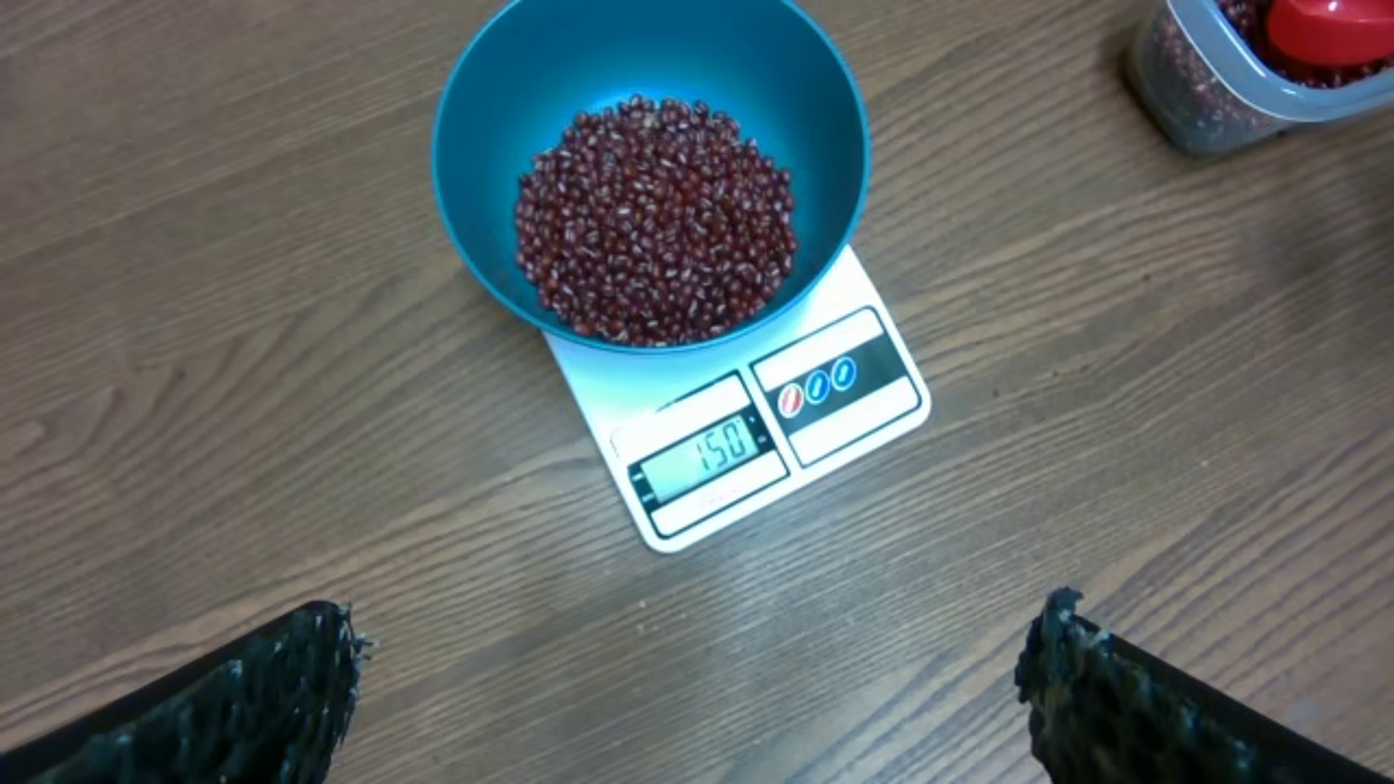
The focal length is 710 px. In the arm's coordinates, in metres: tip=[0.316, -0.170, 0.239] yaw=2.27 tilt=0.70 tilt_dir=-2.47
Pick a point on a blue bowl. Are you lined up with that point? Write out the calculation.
Blue bowl: at (563, 55)
Going straight down, the gripper lands at: (682, 590)
Gap right in the picture: about -0.057 m
Gap up in the picture: about 0.231 m
Picture right, in the arm's axes = (cos(yaw), sin(yaw)) = (cos(2.27), sin(2.27)) = (-0.644, 0.765)
Picture up, in the arm's axes = (-sin(yaw), cos(yaw)) = (-0.765, -0.644)
Move = gap right * picture right + gap up * picture up = -0.057 * (-0.644, 0.765) + 0.231 * (-0.765, -0.644) = (-0.140, -0.192) m
New position = tip + move = (0.316, -0.170) + (-0.140, -0.192) = (0.176, -0.362) m
Length of the move = sqrt((-0.140)^2 + (-0.192)^2) = 0.238 m
Lined up (within 0.02 m)? 0.238 >= 0.02, so no
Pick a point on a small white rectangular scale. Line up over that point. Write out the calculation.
Small white rectangular scale: at (728, 421)
Going straight down, the gripper lands at: (682, 590)
Gap right in the picture: about 0.021 m
Gap up in the picture: about 0.078 m
Picture right, in the arm's axes = (cos(yaw), sin(yaw)) = (cos(2.27), sin(2.27)) = (-0.644, 0.765)
Picture up, in the arm's axes = (-sin(yaw), cos(yaw)) = (-0.765, -0.644)
Move = gap right * picture right + gap up * picture up = 0.021 * (-0.644, 0.765) + 0.078 * (-0.765, -0.644) = (-0.073, -0.034) m
New position = tip + move = (0.316, -0.170) + (-0.073, -0.034) = (0.243, -0.204) m
Length of the move = sqrt((-0.073)^2 + (-0.034)^2) = 0.081 m
Lined up already (within 0.02 m)? 0.081 >= 0.02, so no
